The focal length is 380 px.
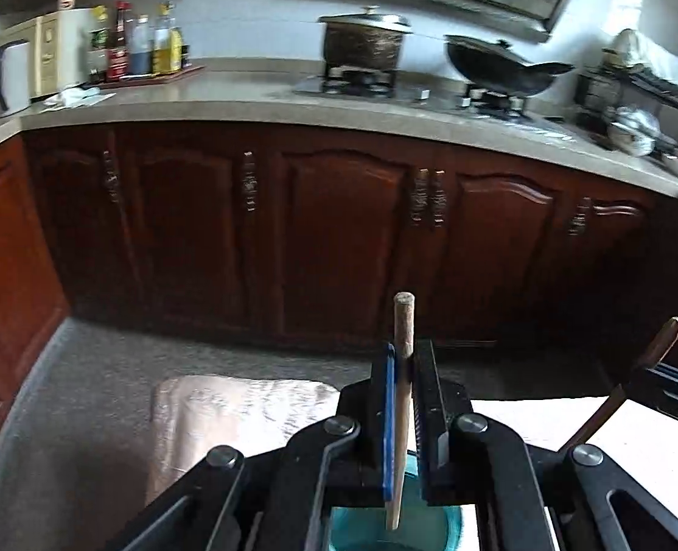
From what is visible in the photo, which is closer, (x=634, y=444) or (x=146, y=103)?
(x=634, y=444)

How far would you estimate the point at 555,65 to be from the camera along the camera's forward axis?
1.970 feet

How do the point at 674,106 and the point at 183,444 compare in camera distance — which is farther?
the point at 674,106

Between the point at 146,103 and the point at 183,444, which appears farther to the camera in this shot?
the point at 146,103

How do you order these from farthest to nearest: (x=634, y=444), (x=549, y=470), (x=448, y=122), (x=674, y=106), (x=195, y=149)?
(x=674, y=106) → (x=195, y=149) → (x=448, y=122) → (x=634, y=444) → (x=549, y=470)

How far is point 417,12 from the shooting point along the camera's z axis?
3.314 feet

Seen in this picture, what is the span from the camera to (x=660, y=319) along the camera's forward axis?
0.83 m

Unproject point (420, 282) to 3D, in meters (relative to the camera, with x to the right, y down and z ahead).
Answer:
(0.216, 0.020, 0.981)

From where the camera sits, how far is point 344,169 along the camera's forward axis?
804 mm

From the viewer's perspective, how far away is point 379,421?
0.260ft

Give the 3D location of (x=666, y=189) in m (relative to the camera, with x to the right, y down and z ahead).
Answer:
(0.905, -0.234, 0.725)

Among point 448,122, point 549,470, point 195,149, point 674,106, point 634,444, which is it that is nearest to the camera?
point 549,470

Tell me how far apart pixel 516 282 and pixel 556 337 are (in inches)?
12.97

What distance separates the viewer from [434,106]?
0.80 m

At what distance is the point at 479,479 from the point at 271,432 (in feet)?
1.23

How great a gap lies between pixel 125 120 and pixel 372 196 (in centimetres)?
63.0

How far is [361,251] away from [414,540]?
732 mm

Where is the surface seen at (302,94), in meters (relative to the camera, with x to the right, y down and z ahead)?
(-0.093, -0.405, 0.776)

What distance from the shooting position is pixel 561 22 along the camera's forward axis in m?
0.94

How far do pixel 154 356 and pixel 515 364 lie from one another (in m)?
1.23

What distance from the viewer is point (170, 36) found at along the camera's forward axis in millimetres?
897

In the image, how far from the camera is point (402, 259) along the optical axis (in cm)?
93.9

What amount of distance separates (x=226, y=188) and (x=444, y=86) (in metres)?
0.80
